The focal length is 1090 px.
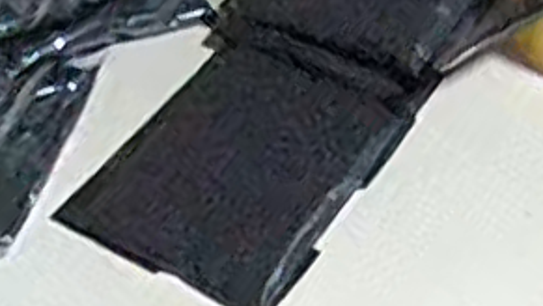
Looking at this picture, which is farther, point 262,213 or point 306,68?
point 306,68

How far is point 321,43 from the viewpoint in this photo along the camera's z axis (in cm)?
62.3

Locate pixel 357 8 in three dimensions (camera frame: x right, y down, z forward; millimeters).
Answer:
(50, -84, 629)

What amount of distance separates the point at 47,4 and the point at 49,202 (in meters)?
0.120

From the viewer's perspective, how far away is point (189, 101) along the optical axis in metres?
0.628

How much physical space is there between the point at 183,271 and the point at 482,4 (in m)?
0.219

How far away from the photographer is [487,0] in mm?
594

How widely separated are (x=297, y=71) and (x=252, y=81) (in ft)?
0.089

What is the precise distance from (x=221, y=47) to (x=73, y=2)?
3.56 inches

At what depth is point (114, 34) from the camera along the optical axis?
25.87 inches

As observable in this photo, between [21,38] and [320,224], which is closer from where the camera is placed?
[320,224]

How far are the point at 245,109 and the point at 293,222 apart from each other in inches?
3.66

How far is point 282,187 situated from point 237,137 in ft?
0.164

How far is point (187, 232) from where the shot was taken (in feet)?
1.828

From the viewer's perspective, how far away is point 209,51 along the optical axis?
0.648 metres

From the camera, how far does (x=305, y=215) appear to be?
0.547m

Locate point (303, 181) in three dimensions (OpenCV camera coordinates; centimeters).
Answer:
(1.6, 1.5, 56.2)

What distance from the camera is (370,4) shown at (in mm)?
626

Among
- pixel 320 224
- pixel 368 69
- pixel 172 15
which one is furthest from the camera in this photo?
pixel 172 15

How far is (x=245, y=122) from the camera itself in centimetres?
60.5

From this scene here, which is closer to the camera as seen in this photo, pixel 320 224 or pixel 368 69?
pixel 320 224

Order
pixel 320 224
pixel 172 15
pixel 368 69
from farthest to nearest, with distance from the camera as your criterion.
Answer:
1. pixel 172 15
2. pixel 368 69
3. pixel 320 224

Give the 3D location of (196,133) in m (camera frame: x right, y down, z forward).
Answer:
(-0.041, -0.011, 0.608)
